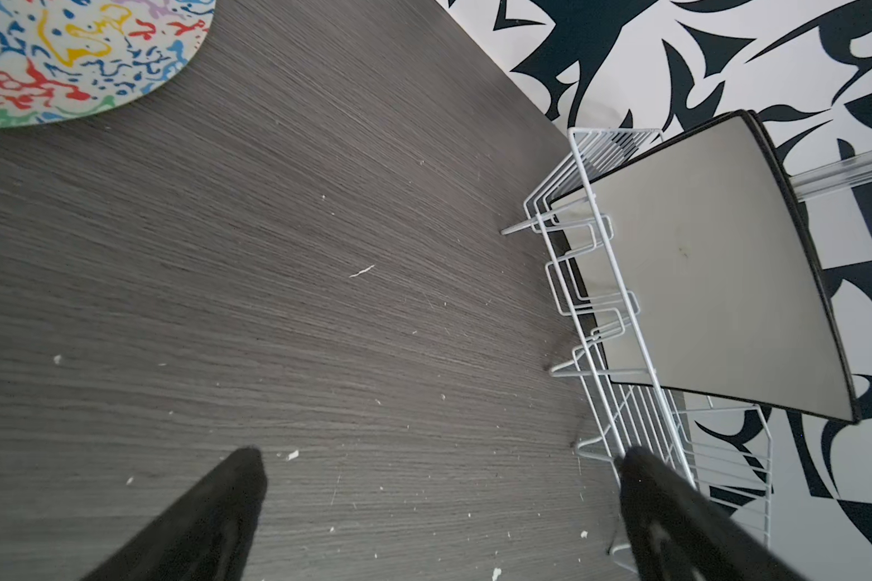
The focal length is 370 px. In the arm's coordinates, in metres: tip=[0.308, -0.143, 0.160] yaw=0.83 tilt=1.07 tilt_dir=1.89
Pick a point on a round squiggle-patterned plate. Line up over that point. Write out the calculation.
Round squiggle-patterned plate: at (33, 24)
Spot straight below the gripper: (239, 451)
Offset right in the picture ≈ -0.128 m
Offset up in the picture ≈ 0.173 m
Picture right, in the arm's axes = (cos(yaw), sin(yaw)) = (cos(0.83), sin(0.83)) = (0.675, 0.738)
Picture up, in the arm's axes = (-sin(yaw), cos(yaw)) = (-0.738, 0.675)
Move = offset right * picture right + offset up * picture up = -0.128 * (0.675, 0.738) + 0.173 * (-0.738, 0.675) = (-0.214, 0.022) m
New position = tip + move = (0.308, -0.143) + (-0.214, 0.022) = (0.094, -0.121) m
Length of the move = sqrt((-0.214)^2 + 0.022^2) = 0.215 m
Lined up before the move (within 0.02 m)? 0.215 >= 0.02, so no
